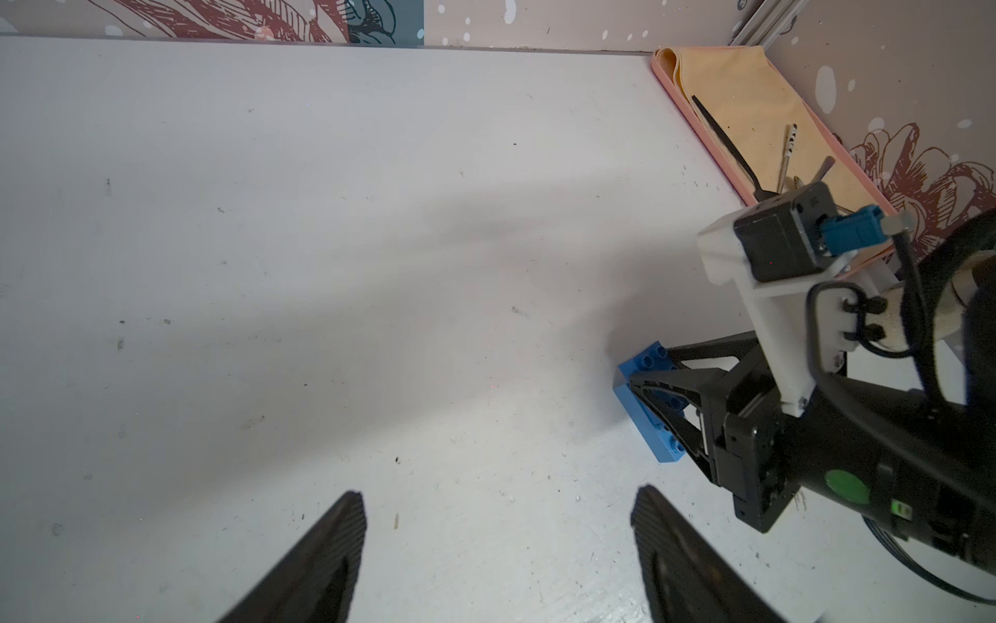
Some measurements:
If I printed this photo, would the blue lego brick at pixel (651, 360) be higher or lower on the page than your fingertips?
Higher
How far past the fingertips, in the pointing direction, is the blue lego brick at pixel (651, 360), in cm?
About 16 centimeters
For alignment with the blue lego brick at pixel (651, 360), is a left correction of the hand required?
No
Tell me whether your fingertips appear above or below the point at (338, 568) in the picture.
Above
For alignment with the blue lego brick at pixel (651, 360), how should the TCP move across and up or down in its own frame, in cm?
12 centimeters right; 7 centimeters down
